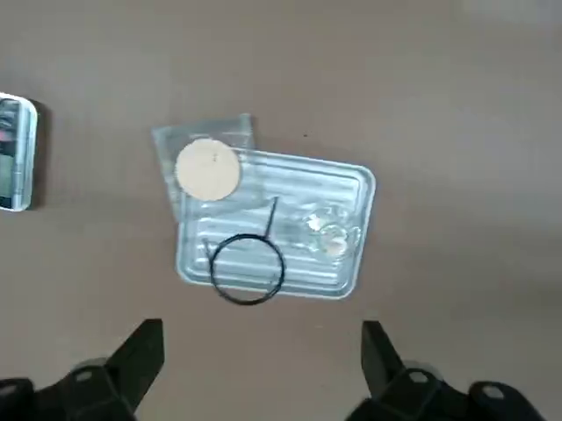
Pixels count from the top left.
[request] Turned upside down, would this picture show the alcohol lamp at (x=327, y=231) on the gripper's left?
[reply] Yes.
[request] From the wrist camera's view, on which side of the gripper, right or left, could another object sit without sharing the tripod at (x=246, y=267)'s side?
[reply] Right.
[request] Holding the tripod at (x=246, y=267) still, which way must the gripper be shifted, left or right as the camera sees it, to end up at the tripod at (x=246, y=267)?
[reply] Left.
